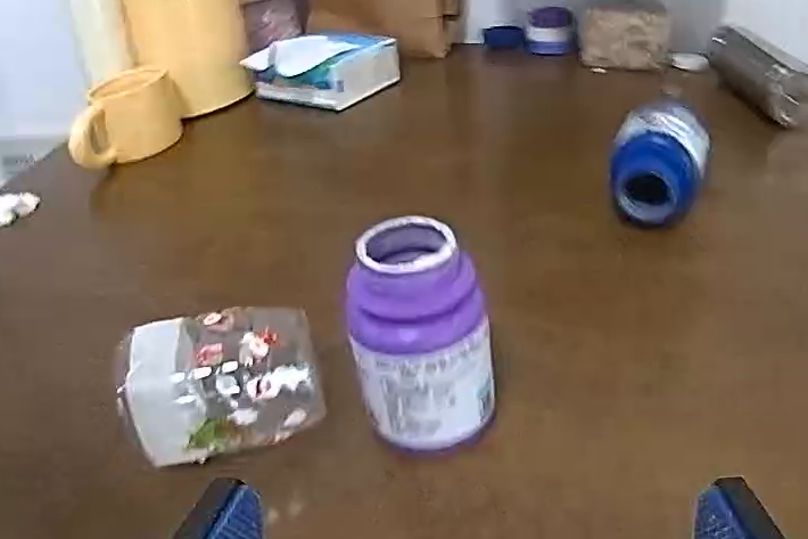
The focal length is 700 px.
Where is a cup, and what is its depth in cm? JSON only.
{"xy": [223, 384], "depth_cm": 30.2}
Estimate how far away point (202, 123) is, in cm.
71.9
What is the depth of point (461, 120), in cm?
65.7
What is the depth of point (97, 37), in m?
0.65
